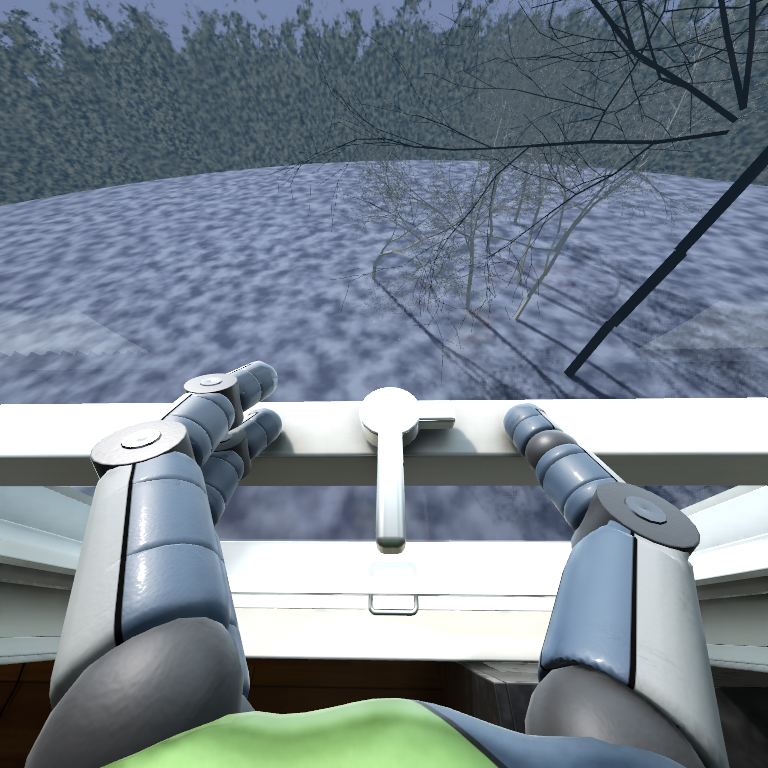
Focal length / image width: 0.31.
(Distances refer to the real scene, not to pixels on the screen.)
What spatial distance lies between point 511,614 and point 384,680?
0.757 meters

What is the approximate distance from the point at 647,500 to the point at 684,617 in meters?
0.031

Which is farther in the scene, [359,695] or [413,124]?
[413,124]

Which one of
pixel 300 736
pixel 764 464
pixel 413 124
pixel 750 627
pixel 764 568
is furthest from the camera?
pixel 413 124

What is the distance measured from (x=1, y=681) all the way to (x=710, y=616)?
2270mm

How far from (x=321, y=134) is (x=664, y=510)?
94.719 feet

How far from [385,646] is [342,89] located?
28.571 metres

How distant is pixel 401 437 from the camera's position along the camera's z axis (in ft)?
0.371

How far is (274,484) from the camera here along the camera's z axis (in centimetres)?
15.1

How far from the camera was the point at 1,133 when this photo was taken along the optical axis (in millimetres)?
15939

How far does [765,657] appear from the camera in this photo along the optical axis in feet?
1.286

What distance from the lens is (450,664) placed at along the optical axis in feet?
2.612

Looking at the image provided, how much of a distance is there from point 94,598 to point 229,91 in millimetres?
29133

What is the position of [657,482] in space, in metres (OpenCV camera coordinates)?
(0.140, 0.051, 0.144)

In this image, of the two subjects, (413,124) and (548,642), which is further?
(413,124)

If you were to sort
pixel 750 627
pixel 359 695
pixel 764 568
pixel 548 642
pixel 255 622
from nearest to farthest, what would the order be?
pixel 548 642 → pixel 764 568 → pixel 750 627 → pixel 255 622 → pixel 359 695

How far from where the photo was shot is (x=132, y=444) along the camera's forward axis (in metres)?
0.063

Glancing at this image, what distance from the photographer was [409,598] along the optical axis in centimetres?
70.7

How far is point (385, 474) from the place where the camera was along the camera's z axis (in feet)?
0.333

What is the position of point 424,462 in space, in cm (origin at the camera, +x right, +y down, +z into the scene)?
(1.9, 3.6, 12.9)

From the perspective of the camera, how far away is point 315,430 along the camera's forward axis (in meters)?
0.135

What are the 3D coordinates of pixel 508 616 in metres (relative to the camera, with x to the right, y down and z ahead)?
(0.302, 0.565, 0.680)

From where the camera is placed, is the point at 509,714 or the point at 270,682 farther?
the point at 270,682
